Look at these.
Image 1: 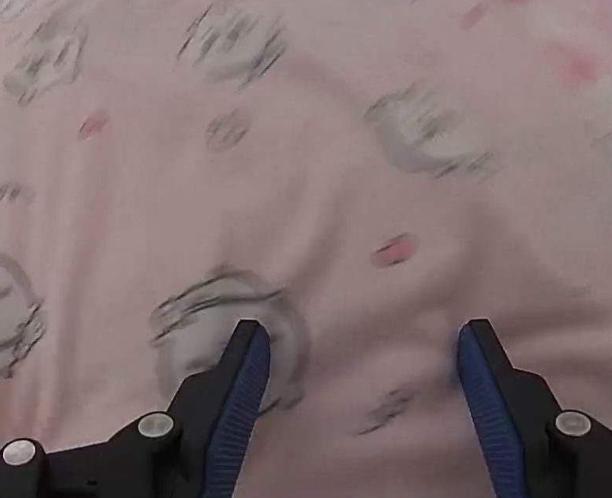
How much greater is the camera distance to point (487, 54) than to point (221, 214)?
About 0.031 m.
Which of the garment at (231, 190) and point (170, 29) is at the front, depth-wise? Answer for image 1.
The garment at (231, 190).
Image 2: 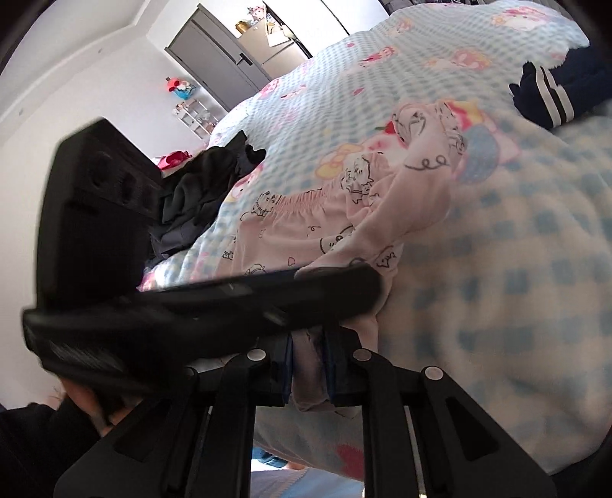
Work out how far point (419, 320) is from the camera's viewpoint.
About 0.113 m.
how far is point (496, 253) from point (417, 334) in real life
About 0.062 m.
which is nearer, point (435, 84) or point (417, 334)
Point (417, 334).
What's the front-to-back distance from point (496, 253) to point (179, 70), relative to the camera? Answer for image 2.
About 2.025 m.
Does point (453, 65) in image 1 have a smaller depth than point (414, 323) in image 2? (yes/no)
No.
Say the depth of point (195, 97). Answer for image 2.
About 2.303 m.
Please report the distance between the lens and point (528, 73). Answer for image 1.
About 0.171 m.
